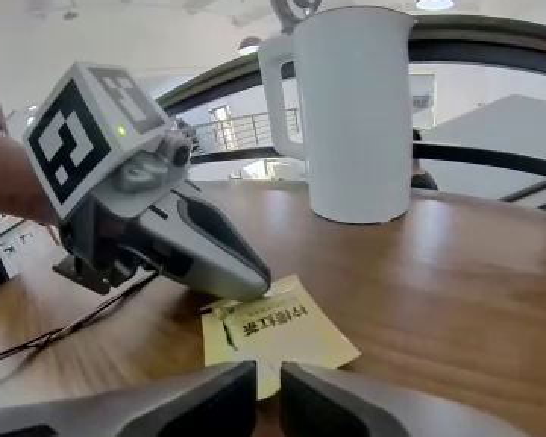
Input: what is distance between pixel (290, 187) and pixel (463, 226)
Give it in cm. No need to be exact.
Output: 30
Input: Depth of pixel (463, 226) from the viewer? Give it in cm. No need to be exact.
Output: 23
Input: I need the depth offset of pixel (184, 50) relative to pixel (290, 187), please. Give it in cm. No need to be exact.
Output: 375
Input: Say the depth of pixel (114, 266). Give it in cm. No need to be exact.
Output: 15
Input: Depth of pixel (314, 260) from the viewer? Give it in cm. No need to be exact.
Output: 23
Input: Length of the straight line joining pixel (396, 138) and pixel (114, 266)? Give it in cm. No need to be exact.
Output: 30
Input: Can you see whether pixel (396, 138) or pixel (235, 44) is farther from the camera?
Output: pixel (235, 44)
Input: Estimate the real-world distance between pixel (235, 44) and pixel (184, 50). Give it in cm. No need to be exact.
Output: 123
